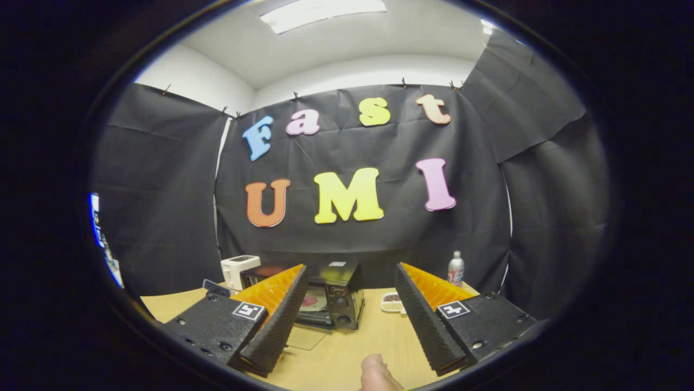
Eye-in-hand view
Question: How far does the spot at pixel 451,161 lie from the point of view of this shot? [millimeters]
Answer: 777 millimetres

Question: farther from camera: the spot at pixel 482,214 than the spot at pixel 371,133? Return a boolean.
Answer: false

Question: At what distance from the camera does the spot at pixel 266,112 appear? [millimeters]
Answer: 1083 millimetres

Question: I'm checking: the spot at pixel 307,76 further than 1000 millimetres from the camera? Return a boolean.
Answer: true

